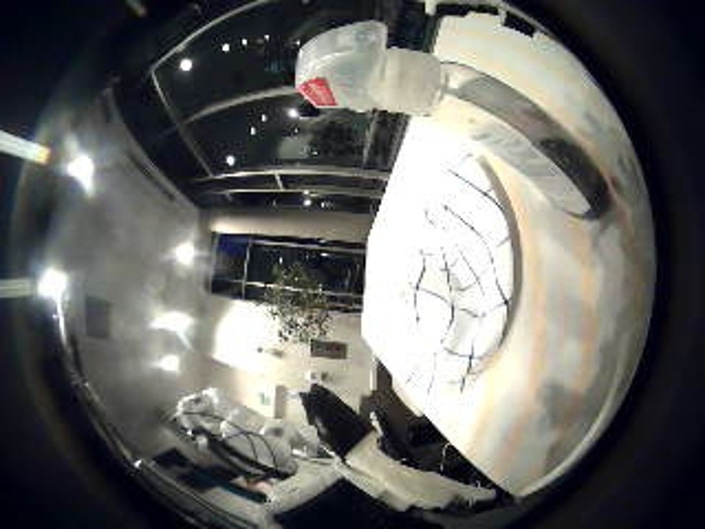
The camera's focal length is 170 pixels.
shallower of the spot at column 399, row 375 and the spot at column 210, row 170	spot at column 399, row 375
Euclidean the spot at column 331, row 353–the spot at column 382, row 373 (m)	1.04
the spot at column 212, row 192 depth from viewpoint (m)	2.51
